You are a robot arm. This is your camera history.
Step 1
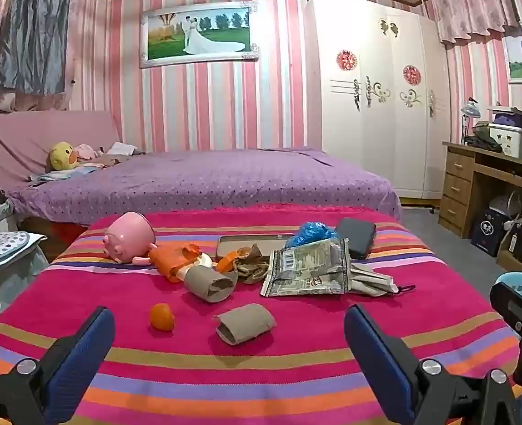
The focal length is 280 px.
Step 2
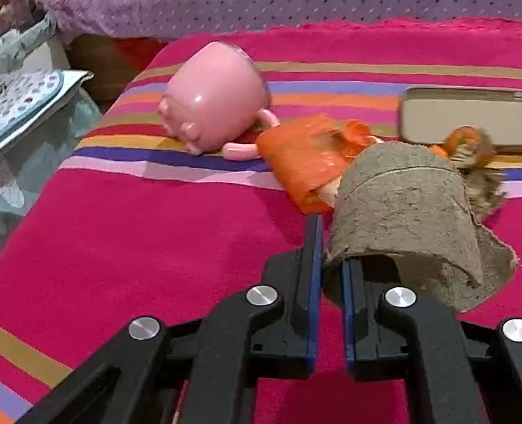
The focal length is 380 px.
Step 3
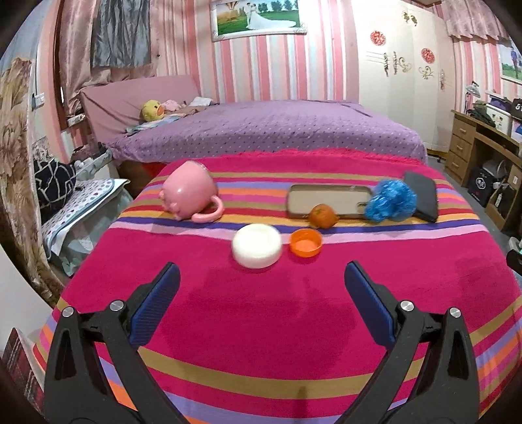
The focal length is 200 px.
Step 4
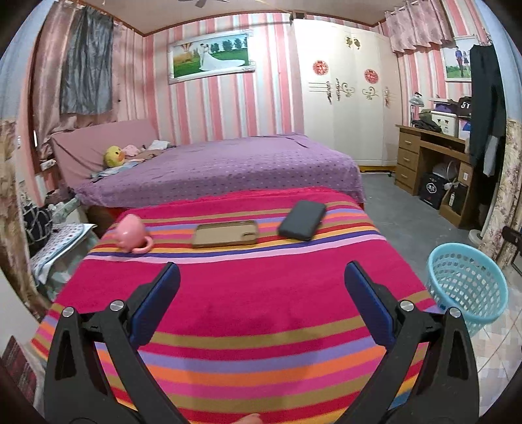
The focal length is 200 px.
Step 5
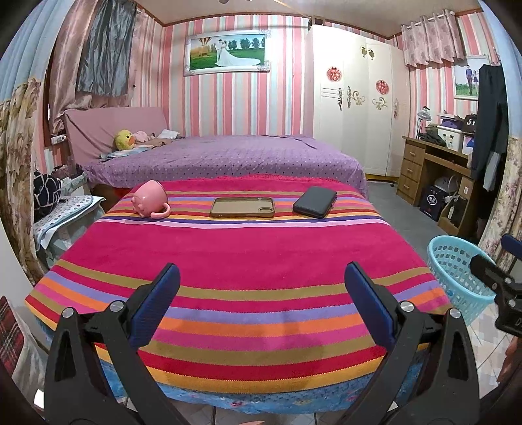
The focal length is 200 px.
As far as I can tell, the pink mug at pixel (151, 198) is 41 centimeters from the camera.
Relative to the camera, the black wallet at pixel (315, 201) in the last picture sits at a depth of 48 centimeters.
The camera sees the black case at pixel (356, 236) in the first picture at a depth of 51 centimeters.
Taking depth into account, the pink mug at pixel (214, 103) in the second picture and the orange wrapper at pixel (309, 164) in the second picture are 9 centimeters apart.
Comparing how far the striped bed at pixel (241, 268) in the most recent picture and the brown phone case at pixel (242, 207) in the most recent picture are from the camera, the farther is the brown phone case.
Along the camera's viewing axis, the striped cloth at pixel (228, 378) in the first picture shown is 23 centimeters out.
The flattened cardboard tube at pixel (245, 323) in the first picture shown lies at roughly 27 centimeters from the camera.
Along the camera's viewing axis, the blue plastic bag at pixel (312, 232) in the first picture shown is 45 centimeters out.
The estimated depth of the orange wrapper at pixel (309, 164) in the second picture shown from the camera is 24 centimeters.
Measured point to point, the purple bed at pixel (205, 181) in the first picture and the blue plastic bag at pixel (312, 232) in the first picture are 86 centimeters apart.
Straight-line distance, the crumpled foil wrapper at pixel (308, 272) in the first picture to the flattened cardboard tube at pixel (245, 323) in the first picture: 14 centimeters.
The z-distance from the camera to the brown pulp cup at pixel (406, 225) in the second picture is 10 centimeters.
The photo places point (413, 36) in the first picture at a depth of 223 centimeters.
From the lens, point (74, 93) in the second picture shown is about 64 centimeters away.
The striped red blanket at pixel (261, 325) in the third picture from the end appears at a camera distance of 16 centimeters.
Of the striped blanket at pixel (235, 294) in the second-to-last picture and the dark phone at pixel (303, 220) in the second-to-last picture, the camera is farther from the dark phone.
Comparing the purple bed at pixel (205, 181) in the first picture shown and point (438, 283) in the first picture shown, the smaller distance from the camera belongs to point (438, 283) in the first picture shown.
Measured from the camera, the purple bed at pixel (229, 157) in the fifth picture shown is 120 centimeters away.
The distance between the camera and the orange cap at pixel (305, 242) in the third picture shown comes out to 24 centimeters.
